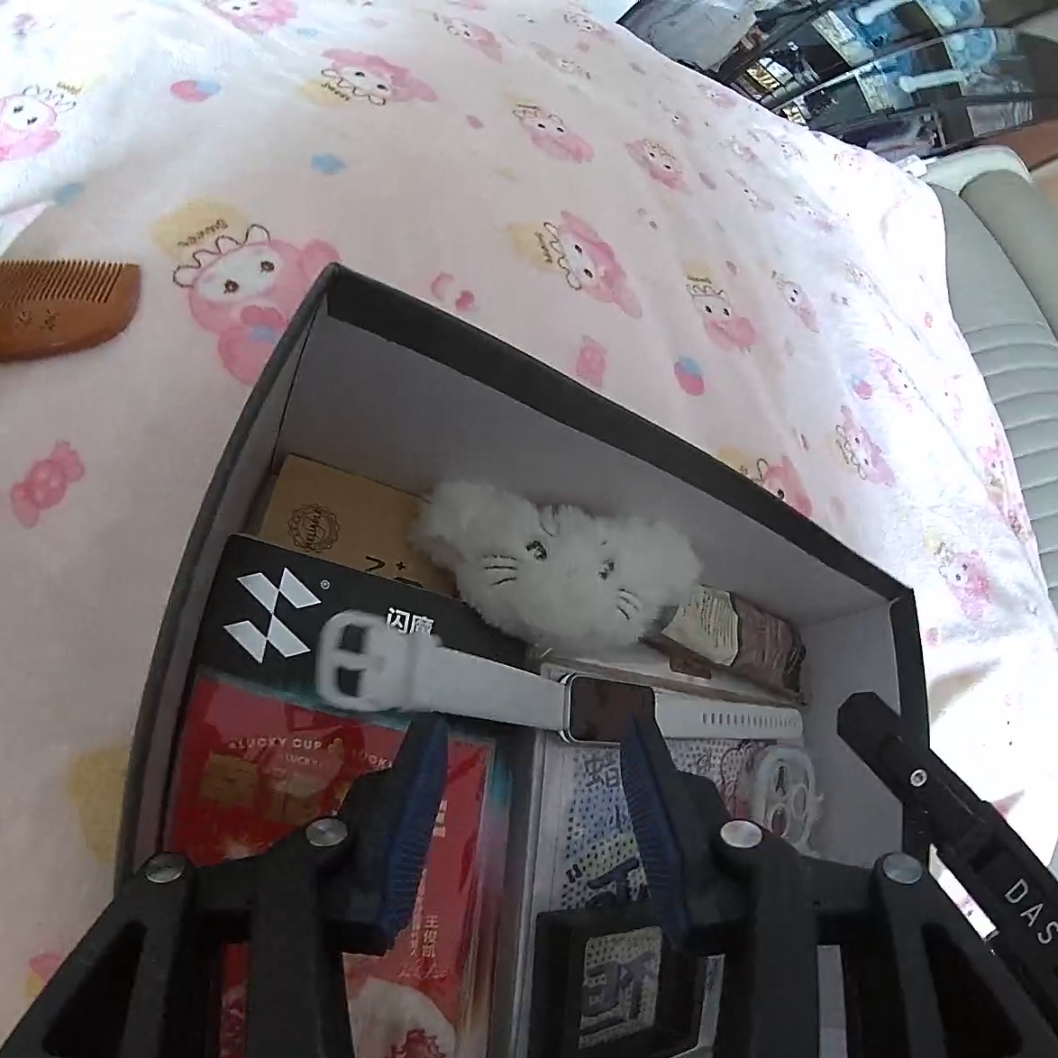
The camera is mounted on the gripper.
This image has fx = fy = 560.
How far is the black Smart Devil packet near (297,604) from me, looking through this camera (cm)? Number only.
15.0
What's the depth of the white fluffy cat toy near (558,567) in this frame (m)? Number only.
0.173
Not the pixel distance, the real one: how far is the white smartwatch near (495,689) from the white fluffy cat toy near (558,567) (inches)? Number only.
1.7
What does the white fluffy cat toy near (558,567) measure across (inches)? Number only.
2.0
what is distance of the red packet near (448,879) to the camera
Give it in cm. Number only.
14.8
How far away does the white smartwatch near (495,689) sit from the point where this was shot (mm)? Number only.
163
